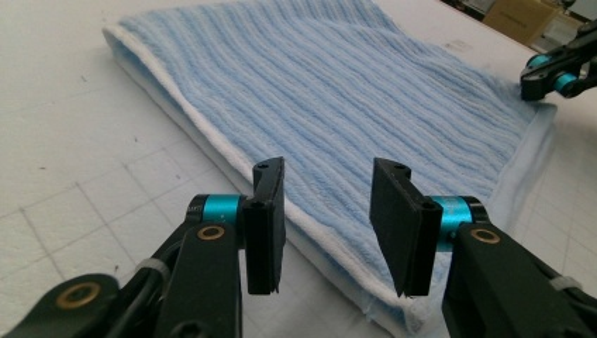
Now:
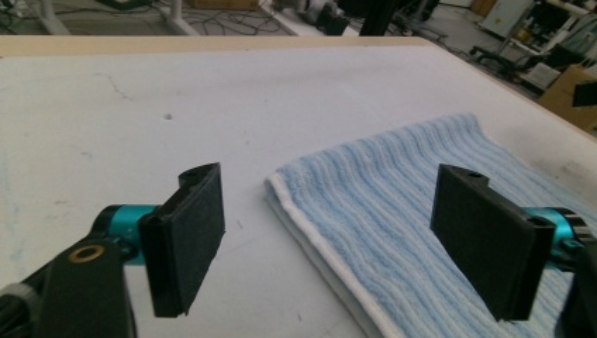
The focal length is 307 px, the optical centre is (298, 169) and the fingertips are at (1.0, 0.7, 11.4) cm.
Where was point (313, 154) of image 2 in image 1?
[166, 11]
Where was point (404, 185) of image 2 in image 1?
[278, 56]
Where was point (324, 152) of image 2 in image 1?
[179, 11]
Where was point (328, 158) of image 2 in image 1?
[184, 21]
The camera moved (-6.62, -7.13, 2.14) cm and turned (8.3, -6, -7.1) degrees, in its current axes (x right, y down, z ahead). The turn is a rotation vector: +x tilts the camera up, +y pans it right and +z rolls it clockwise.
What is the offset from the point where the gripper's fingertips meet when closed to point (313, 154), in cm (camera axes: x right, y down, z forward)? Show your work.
Same point in image 1: (166, 11)
Lens distortion: small
Corrected for the turn = (166, 11) rotated by (-8.3, 6, 7.1) degrees = (225, 56)
Disparity in y = 56 - 154 = -98 px
Pixels from centre = 56 - 169 = -113 px
Depth = (focal length × move down - pixels from centre × move ahead) / disparity = (307 × (-7.13) - (-113) × 2.14) / (-98) = (-2188.91 - (-241.82)) / (-98) = -1947.09 / (-98) = 19.9 cm
Right of the camera = (x - centre x) × depth / focal length = (313 - 298) × 19.9 / 307 = 1.0 cm
Down from the camera = (y - centre y) × depth / focal length = (154 - 169) × 19.9 / 307 = -1.0 cm
From the fingertips = (right, down, depth) - fingertips = (1.0, -1.0, 19.9) - (1.0, 0.7, 11.4) = (0.0, -1.7, 8.5) cm
If I closed now, would that point be between the fingertips? no
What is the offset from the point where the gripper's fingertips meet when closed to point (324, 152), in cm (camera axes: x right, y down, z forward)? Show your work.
Same point in image 1: (179, 11)
Lens distortion: small
Corrected for the turn = (179, 11) rotated by (-8.3, 6, 7.1) degrees = (236, 57)
Disparity in y = 57 - 152 = -95 px
Pixels from centre = 57 - 169 = -112 px
Depth = (focal length × move down - pixels from centre × move ahead) / disparity = (307 × (-7.13) - (-112) × 2.14) / (-95) = (-2188.91 - (-239.68)) / (-95) = -1949.23 / (-95) = 20.5 cm
Right of the camera = (x - centre x) × depth / focal length = (324 - 298) × 20.5 / 307 = 1.7 cm
Down from the camera = (y - centre y) × depth / focal length = (152 - 169) × 20.5 / 307 = -1.1 cm
From the fingertips = (right, down, depth) - fingertips = (1.7, -1.1, 20.5) - (1.0, 0.7, 11.4) = (0.7, -1.8, 9.1) cm
If I closed now, would that point be between the fingertips? no
